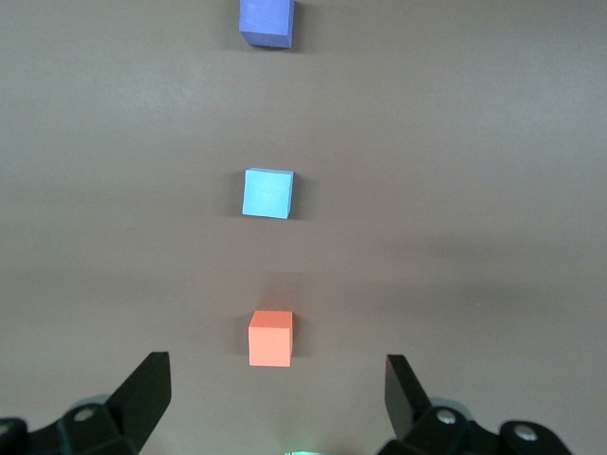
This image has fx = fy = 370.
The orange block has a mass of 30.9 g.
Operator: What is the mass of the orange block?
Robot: 30.9 g
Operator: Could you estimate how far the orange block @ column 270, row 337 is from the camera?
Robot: 21.2 in
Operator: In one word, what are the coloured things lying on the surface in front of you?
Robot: Blocks
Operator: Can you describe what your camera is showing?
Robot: Several coloured blocks are spaced out in a rough line on a plain grey surface, with two black gripper fingers at the bottom corners.
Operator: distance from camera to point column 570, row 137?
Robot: 20.4 in
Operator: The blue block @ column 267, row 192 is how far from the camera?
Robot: 19.2 in
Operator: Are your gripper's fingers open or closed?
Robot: Open
